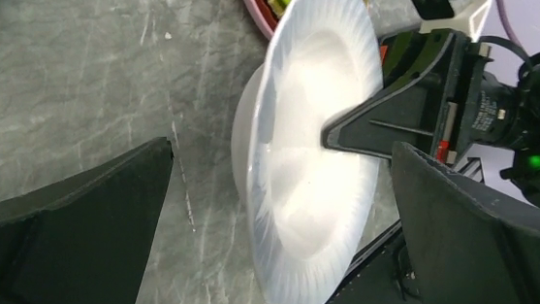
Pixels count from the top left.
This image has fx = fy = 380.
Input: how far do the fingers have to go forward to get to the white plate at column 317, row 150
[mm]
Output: Approx. 58 mm.
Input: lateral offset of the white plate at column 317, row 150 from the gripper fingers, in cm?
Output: 1.9 cm to the right.
